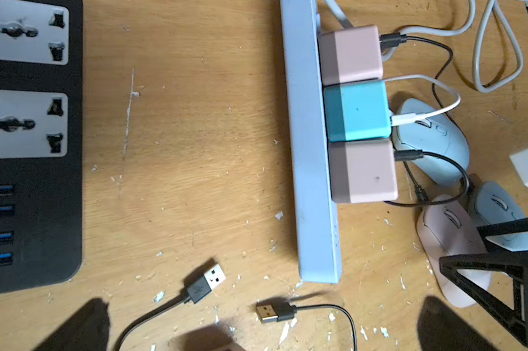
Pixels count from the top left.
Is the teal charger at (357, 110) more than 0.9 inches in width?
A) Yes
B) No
A
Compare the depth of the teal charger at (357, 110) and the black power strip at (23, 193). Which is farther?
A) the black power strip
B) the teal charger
B
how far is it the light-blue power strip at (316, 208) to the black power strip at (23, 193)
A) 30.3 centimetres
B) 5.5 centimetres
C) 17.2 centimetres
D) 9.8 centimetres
C
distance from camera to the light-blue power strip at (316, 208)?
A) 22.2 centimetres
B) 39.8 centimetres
A
